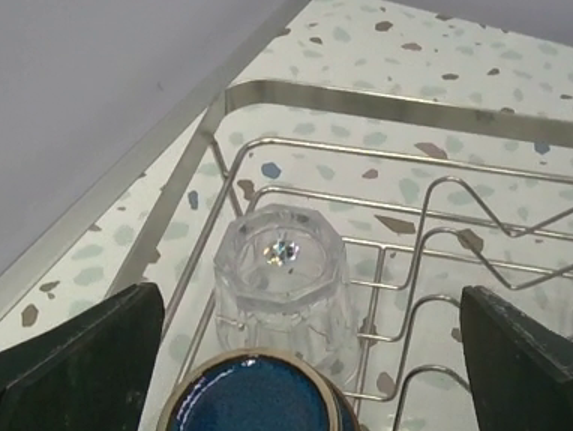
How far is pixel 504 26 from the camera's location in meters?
0.556

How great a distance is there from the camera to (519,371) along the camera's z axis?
0.100 metres

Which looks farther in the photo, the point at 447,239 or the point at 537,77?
the point at 537,77

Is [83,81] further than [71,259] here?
Yes

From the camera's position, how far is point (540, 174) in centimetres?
36.8

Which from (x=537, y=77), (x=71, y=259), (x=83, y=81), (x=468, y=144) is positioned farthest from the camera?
(x=537, y=77)

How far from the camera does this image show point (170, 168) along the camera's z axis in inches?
15.31

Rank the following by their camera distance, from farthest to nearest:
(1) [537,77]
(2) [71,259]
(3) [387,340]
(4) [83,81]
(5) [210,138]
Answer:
(1) [537,77] → (4) [83,81] → (2) [71,259] → (3) [387,340] → (5) [210,138]

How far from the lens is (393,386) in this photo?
0.282 meters

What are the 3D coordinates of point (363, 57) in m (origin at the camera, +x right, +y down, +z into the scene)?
(0.064, -0.129, 0.474)

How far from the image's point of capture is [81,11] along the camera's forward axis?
346 millimetres

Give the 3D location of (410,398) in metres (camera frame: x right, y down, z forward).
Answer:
(0.060, 0.088, 0.278)

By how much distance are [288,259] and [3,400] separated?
137mm

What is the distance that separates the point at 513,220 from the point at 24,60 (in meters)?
0.294

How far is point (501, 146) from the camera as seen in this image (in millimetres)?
400

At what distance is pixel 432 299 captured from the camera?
1.033 feet

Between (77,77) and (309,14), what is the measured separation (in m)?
0.239

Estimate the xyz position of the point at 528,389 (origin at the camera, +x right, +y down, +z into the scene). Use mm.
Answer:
(41, 29, 96)

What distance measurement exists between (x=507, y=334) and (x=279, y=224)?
126 millimetres

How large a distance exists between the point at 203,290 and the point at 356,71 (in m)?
0.232

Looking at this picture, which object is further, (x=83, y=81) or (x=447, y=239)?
(x=83, y=81)

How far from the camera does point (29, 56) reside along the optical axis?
324mm

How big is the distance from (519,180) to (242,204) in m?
0.183
